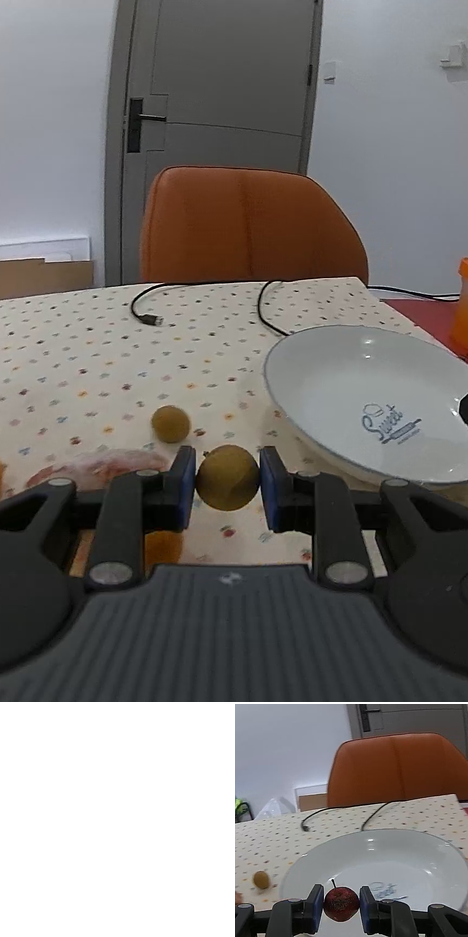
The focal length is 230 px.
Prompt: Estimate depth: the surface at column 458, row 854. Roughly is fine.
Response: The camera is separated from the surface at column 458, row 854 by 24 centimeters.

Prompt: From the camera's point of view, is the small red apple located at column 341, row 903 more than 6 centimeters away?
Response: yep

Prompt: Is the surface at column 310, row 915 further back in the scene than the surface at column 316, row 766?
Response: nope

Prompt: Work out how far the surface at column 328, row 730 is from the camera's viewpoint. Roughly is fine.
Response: The depth of the surface at column 328, row 730 is 163 centimeters.

